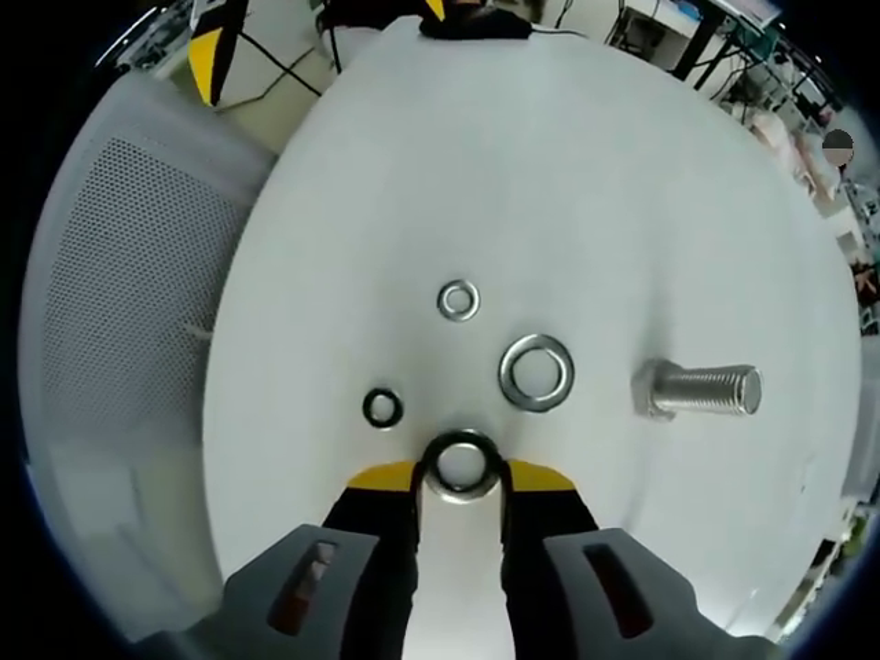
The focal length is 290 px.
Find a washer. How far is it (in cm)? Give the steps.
Position in the image: (532, 343)
Edges: (536, 334), (536, 411)
Apparent size = 411 − 334 = 77 px
Physical size ≈ 3.4 cm
Depth = focal length × physical size / apparent size = 290 × 3.4 / 77 = 12.8 cm
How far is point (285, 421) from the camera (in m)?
0.125
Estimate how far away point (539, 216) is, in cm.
13.5
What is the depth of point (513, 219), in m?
0.135
